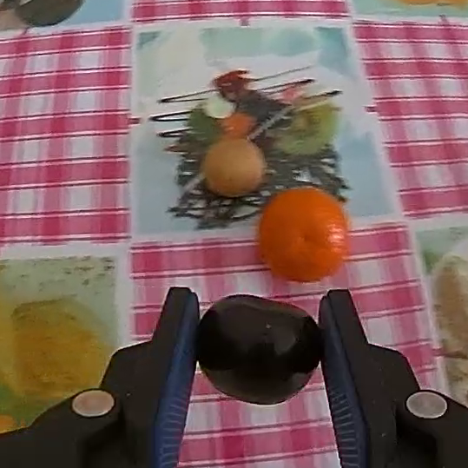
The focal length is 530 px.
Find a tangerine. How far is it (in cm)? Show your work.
Pixel: (303, 227)
Endpoints: (303, 187), (303, 281)
Span in the image = 281 - 187 = 94 px
Real span ~ 3.7 cm
Distance from the camera = focal length * real span / span in the image = 530 * 3.7 / 94 = 20.9 cm
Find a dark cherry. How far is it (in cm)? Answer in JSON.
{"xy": [260, 348], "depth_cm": 10.5}
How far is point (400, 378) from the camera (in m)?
0.086
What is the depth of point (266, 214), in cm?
20.6
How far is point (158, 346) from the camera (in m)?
0.093
